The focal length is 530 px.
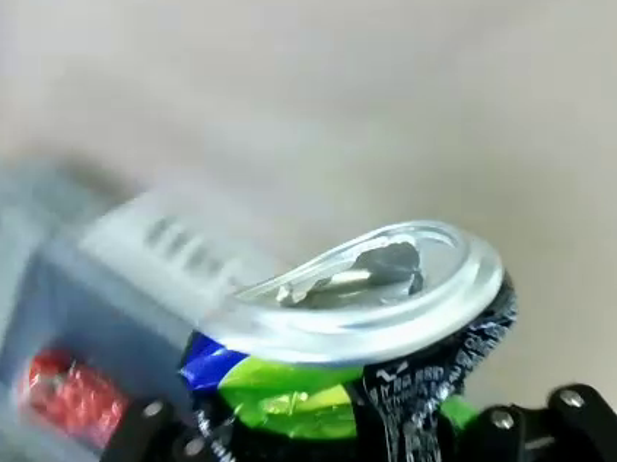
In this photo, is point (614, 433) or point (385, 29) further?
point (385, 29)

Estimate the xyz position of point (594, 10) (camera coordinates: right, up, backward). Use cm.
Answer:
(16.5, 13.1, -25.9)

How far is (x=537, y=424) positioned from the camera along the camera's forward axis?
0.11 m

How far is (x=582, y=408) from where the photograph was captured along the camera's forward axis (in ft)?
0.33

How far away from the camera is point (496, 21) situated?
268 mm

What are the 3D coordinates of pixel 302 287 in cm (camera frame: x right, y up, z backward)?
(-0.2, -1.4, -12.7)

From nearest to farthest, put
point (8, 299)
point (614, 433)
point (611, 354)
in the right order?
1. point (614, 433)
2. point (611, 354)
3. point (8, 299)

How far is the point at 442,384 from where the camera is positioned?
0.355 ft

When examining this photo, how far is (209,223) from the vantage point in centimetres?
31.0

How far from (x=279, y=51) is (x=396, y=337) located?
22.0cm

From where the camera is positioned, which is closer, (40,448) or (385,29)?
(385,29)

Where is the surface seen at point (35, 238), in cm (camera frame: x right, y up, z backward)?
(-13.3, -0.4, -23.3)

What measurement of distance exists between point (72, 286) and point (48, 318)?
0.03 meters

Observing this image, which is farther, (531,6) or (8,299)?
(8,299)

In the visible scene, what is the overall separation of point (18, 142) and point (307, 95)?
19.6 cm

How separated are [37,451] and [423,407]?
361mm

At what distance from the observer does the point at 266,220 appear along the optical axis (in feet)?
1.00

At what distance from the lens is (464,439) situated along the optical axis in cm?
10.6

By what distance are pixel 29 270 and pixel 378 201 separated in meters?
0.23

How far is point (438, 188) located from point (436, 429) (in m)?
0.20

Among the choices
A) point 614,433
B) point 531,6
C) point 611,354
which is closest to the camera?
point 614,433

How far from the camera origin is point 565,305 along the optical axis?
29.5cm

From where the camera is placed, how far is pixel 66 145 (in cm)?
31.1
